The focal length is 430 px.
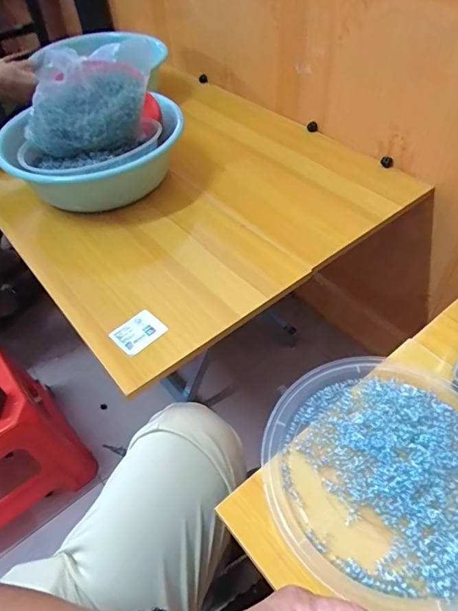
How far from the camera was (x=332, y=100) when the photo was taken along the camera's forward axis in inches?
32.28

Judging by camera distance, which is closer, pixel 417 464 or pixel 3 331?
pixel 417 464

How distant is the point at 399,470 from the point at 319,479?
7.5 cm

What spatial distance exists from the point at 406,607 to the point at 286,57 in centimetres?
83.9

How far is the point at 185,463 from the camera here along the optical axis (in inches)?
17.64

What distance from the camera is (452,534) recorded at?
1.202 ft

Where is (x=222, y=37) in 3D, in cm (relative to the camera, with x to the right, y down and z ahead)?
(-1.3, -57.8, 93.3)

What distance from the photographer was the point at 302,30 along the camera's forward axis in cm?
75.4

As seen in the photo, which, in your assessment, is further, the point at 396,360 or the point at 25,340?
the point at 25,340

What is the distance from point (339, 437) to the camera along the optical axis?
0.431 metres

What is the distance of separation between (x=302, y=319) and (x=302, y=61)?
0.568m

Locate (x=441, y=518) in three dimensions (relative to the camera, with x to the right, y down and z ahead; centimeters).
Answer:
(18.4, 18.5, 37.5)

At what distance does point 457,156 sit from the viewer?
0.669 m

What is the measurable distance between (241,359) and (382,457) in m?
0.735

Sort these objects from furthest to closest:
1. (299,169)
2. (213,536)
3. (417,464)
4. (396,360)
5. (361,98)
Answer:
(299,169) > (361,98) > (396,360) > (213,536) > (417,464)

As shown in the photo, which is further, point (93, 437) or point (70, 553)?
point (93, 437)

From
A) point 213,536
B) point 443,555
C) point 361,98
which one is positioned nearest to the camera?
point 443,555

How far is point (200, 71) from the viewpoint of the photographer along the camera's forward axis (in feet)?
3.667

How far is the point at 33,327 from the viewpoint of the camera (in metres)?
1.176

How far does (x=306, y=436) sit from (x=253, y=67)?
76.4 cm

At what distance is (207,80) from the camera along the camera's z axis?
105.9 centimetres

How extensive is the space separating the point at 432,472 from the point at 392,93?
593 millimetres

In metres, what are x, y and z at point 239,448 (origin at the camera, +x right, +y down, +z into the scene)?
(0.012, 0.170, 0.513)
